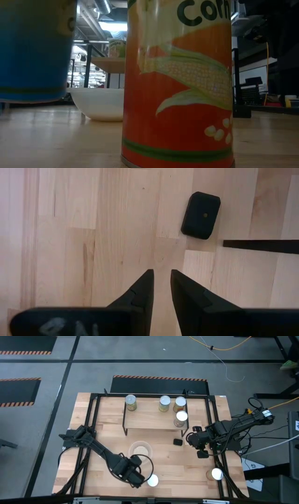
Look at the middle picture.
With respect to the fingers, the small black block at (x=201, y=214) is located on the right.
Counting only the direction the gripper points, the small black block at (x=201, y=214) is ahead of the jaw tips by 116 millimeters.
